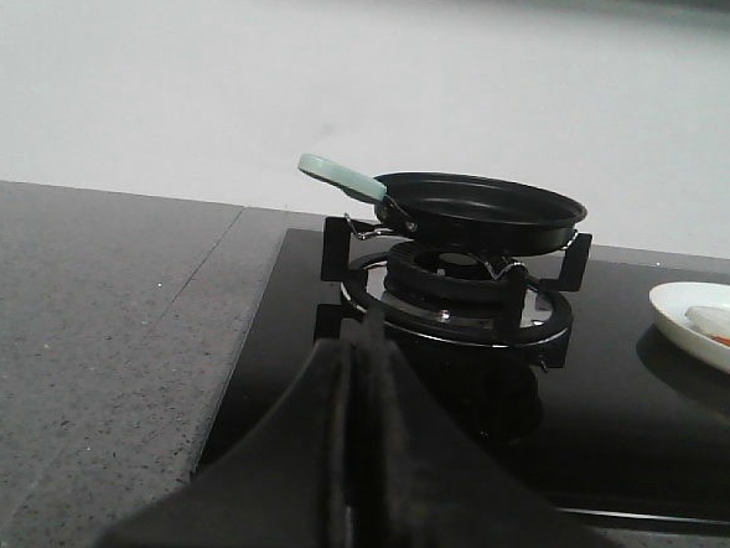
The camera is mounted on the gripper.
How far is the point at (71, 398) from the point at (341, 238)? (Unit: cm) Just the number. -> 21.2
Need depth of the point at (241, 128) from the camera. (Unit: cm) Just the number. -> 69.3
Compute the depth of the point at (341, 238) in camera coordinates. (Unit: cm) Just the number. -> 45.3
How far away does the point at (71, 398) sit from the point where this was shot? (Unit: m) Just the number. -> 0.309
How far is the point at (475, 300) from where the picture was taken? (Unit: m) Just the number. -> 0.428
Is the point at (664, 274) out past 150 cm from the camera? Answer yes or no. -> No
